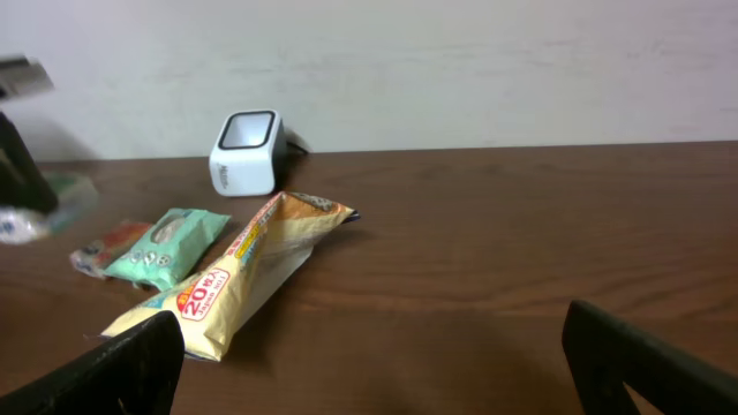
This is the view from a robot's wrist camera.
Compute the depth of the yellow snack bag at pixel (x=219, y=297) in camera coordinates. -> 25 cm
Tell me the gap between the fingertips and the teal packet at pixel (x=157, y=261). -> 33 cm
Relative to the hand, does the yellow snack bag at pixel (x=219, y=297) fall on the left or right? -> Left
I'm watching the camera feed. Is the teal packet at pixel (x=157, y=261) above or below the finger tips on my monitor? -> Above
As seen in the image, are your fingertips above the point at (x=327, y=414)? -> Yes
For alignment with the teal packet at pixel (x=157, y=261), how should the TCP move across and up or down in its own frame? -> 20 cm left, then 13 cm down
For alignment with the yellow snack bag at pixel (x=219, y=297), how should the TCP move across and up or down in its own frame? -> 10 cm left, then 9 cm down
